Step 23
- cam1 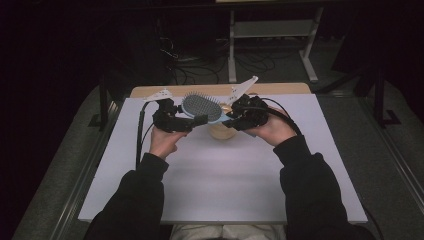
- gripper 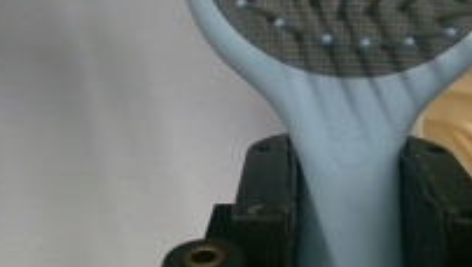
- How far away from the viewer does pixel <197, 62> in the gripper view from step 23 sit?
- About 316 mm
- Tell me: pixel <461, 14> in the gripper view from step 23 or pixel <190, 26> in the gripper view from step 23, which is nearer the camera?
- Pixel <461, 14> in the gripper view from step 23
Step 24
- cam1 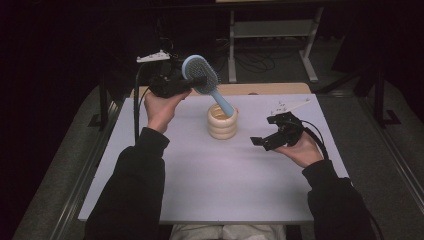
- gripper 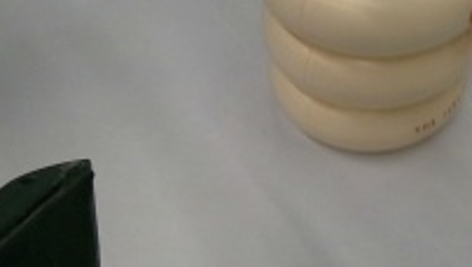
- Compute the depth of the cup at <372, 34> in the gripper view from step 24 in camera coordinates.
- About 187 mm
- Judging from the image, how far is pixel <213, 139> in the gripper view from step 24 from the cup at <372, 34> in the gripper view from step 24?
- About 113 mm
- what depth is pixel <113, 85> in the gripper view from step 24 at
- About 308 mm
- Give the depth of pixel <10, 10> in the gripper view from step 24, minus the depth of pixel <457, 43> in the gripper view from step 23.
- 276 mm
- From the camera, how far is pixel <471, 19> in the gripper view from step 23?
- About 90 mm
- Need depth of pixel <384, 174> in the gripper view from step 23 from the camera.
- About 90 mm
